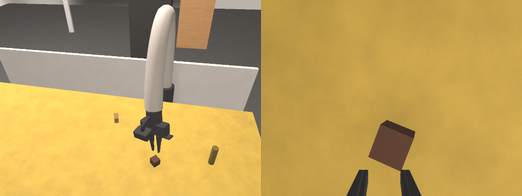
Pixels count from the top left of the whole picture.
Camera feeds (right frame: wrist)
distance from camera to the spot at pixel [306, 73]? Reply in plain English. -> It's roughly 178 millimetres from the lens.
Estimate the distance between the camera and the block at pixel [391, 145]. Reply in plain English. -> Close to 138 millimetres.
Where along the depth axis is the spot at pixel [408, 107], counting from the camera? Reply in plain English. -> That's 162 millimetres.
closer one? the spot at pixel [507, 7] / the spot at pixel [324, 183]
Reply in plain English. -> The closer one is the spot at pixel [507, 7].
So is the spot at pixel [347, 157] further from the camera than 300 millimetres, would you say? -> No.
The block at pixel [391, 145] from the spot at pixel [408, 107], distance? Reply in plain English. -> 39 millimetres or so.
So is the spot at pixel [460, 69] further from the camera than 70 millimetres, would you say? -> Yes.
